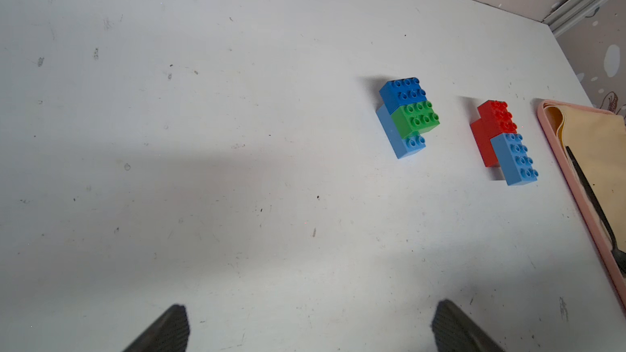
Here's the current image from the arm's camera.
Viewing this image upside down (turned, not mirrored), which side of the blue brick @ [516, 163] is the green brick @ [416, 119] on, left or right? right
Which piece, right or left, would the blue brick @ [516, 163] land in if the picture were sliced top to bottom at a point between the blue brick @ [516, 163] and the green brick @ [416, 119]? right
